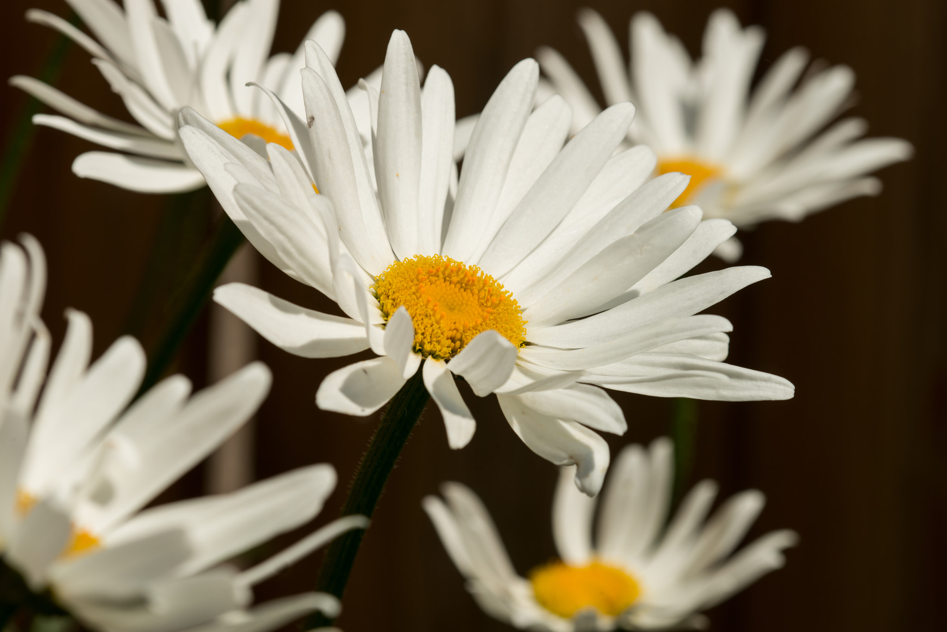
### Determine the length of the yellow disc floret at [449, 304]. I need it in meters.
0.020 m

